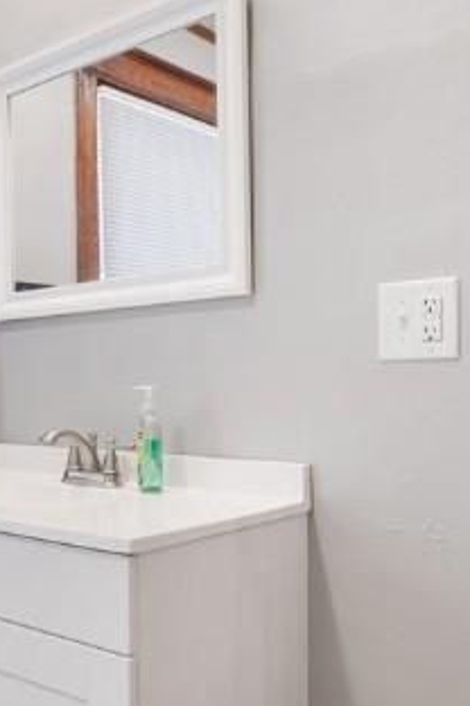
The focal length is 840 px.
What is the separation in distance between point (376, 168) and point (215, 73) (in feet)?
1.16

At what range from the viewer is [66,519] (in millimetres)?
1179

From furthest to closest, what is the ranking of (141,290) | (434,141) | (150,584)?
1. (141,290)
2. (434,141)
3. (150,584)

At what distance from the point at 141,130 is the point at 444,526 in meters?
0.91

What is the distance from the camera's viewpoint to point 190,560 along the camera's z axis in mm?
1126

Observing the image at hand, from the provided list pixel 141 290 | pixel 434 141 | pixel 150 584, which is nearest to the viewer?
pixel 150 584

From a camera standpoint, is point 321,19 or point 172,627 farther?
point 321,19

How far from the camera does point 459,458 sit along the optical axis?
4.16ft

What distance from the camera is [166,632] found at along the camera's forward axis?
107 centimetres

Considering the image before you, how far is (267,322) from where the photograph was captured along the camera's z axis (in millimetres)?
1457

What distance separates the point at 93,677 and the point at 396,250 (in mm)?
762

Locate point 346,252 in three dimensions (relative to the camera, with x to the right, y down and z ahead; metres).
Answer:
(0.17, -0.16, 1.38)

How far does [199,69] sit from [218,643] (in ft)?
3.22

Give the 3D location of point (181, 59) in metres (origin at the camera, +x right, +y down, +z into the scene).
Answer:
(-0.10, -0.53, 1.56)

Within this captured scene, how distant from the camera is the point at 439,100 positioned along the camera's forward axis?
1.30m

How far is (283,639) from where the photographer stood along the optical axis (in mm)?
1326

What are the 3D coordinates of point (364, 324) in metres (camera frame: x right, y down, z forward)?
(0.20, -0.04, 1.35)

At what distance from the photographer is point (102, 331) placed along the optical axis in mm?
1690

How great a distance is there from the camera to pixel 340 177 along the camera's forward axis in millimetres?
1389

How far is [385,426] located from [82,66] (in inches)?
38.1

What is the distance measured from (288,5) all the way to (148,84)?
32 centimetres

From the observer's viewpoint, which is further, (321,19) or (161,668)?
(321,19)

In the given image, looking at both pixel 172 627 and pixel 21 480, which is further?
pixel 21 480
